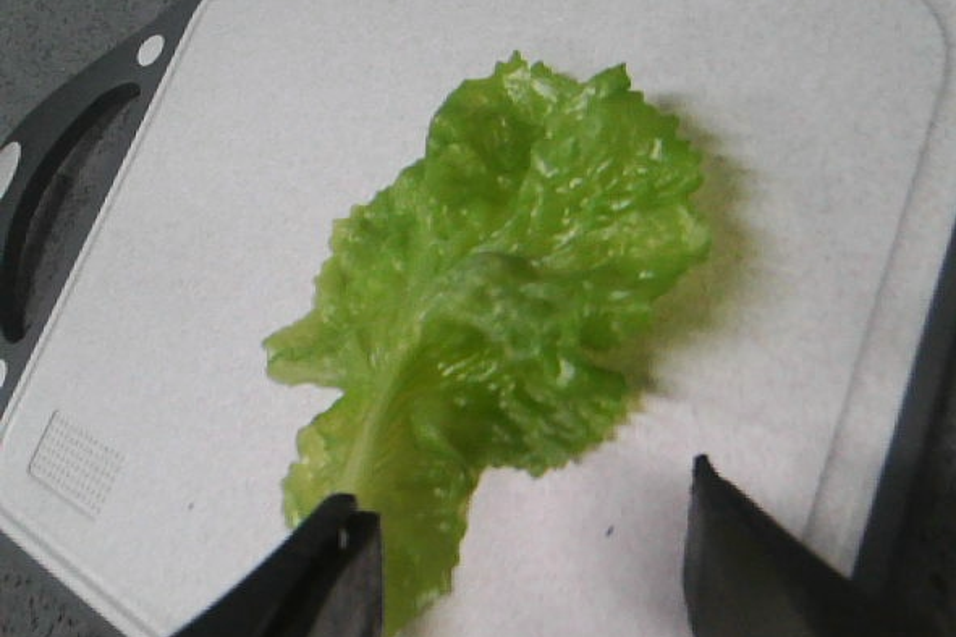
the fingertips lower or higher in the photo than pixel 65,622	higher
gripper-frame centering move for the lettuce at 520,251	left by 0.002 metres / up by 0.021 metres
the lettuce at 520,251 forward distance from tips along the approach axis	0.090 metres
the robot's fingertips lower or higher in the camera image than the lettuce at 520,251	lower
